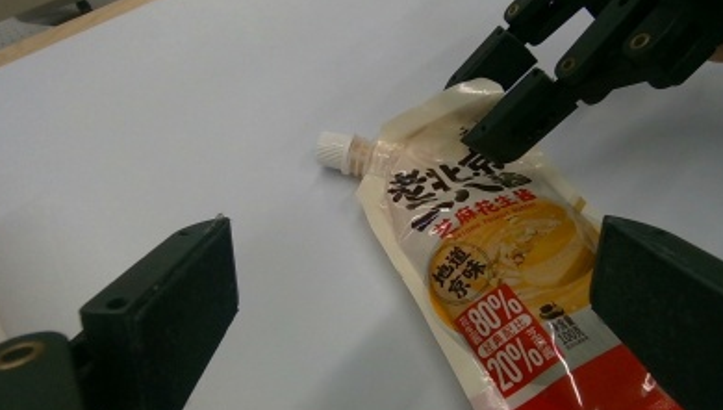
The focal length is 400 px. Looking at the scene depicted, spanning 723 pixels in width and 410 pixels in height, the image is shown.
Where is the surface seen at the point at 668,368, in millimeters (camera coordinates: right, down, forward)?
(58, 31, 73)

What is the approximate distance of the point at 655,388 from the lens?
0.113 metres

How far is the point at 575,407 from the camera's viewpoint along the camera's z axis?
116 mm

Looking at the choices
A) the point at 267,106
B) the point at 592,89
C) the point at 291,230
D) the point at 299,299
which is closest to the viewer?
the point at 592,89

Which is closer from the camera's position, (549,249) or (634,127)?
(549,249)

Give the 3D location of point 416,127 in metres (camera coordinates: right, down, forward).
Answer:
(0.027, -0.039, 0.200)

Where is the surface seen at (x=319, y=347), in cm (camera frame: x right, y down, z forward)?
(-1.6, 5.4, 15.1)

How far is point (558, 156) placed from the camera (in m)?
0.197

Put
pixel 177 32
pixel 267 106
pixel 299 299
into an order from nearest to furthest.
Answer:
pixel 299 299 < pixel 267 106 < pixel 177 32

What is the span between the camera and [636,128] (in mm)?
203

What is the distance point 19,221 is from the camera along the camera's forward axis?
20.6 cm

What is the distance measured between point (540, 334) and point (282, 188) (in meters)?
0.133

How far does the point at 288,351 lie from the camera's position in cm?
15.1

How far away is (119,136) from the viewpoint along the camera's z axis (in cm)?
24.1

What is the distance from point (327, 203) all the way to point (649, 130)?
0.548 feet

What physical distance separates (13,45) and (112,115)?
21.1 cm

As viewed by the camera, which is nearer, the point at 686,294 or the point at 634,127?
the point at 686,294

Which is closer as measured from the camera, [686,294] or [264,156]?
[686,294]

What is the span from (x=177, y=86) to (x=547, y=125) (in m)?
0.229

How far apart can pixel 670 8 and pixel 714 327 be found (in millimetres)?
99

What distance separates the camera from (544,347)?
0.123 m

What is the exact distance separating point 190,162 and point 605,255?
0.661 feet

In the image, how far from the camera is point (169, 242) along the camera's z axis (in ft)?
0.265
